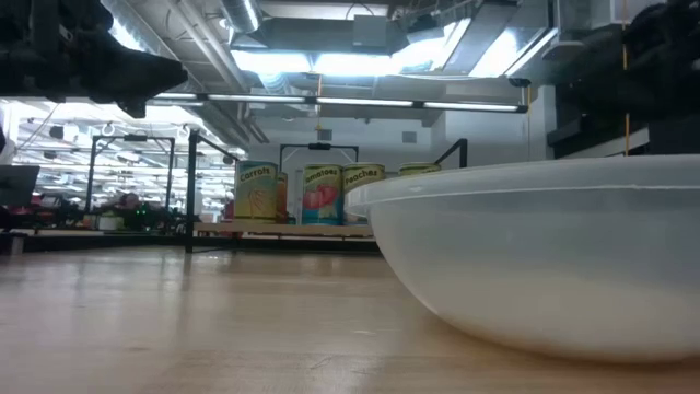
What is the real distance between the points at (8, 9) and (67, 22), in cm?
6.2
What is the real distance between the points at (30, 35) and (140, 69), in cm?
9.1
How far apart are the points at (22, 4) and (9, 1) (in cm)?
1.1
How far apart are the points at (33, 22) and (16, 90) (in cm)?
11.3
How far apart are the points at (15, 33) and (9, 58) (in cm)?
4.5
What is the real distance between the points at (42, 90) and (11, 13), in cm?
8.4
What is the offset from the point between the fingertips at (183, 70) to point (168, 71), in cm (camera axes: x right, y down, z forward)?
-0.7, 0.7, -1.7
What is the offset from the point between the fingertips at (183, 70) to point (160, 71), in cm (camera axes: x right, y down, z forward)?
-1.5, 0.9, -2.1
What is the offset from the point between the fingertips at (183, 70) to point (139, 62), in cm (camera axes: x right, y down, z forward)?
-3.3, 0.2, -2.7
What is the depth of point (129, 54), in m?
0.373
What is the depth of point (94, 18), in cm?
39.2
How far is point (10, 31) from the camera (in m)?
0.373
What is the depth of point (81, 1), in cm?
37.0
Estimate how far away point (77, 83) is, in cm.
36.5
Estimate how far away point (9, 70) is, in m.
0.355
